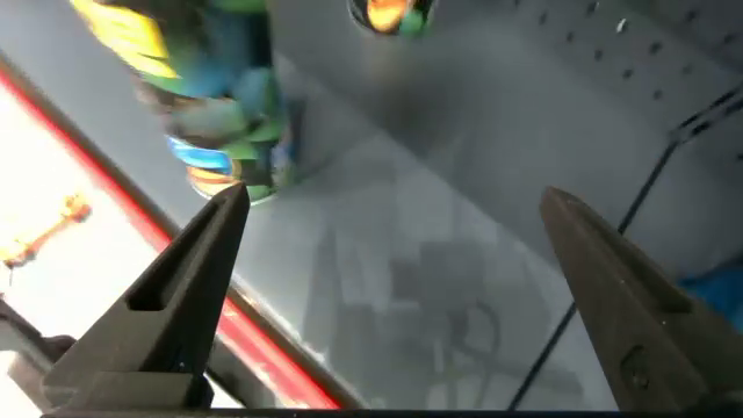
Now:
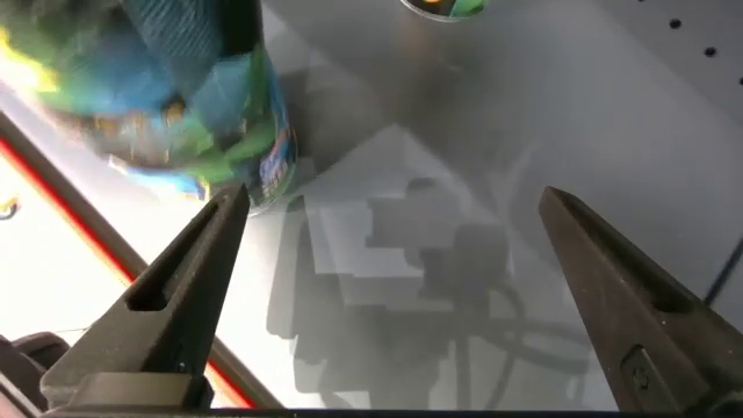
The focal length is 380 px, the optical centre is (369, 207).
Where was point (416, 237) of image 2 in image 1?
[396, 215]
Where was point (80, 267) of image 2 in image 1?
[134, 249]
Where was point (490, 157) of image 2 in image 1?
[454, 153]
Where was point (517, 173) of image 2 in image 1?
[477, 164]
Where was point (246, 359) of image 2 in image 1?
[263, 311]
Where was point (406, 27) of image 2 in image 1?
[381, 60]
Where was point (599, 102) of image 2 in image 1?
[543, 108]
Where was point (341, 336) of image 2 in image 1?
[339, 292]
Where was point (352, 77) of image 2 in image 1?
[340, 99]
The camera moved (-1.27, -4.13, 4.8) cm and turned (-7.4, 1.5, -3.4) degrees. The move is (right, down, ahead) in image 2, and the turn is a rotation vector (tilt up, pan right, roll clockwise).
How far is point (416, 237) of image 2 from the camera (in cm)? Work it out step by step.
In image 1: (396, 215)
Lens distortion: small
Corrected for the turn = (396, 215) rotated by (7.4, -1.5, 3.4) degrees = (387, 167)
Shift in y = 167 - 237 = -70 px
Pixels from centre = 167 - 207 = -40 px
Depth = (focal length * move down - pixels from centre * move ahead) / shift = (380 * (-4.13) - (-40) * 4.8) / (-70) = (-1569.4 - (-192)) / (-70) = -1377.4 / (-70) = 19.7 cm
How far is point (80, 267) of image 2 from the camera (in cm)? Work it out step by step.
In image 1: (134, 249)
Lens distortion: small
Corrected for the turn = (134, 249) rotated by (7.4, -1.5, 3.4) degrees = (120, 186)
Shift in y = 186 - 267 = -81 px
Pixels from centre = 186 - 207 = -21 px
Depth = (focal length * move down - pixels from centre * move ahead) / shift = (380 * (-4.13) - (-21) * 4.8) / (-81) = (-1569.4 - (-100.8)) / (-81) = -1468.6 / (-81) = 18.1 cm
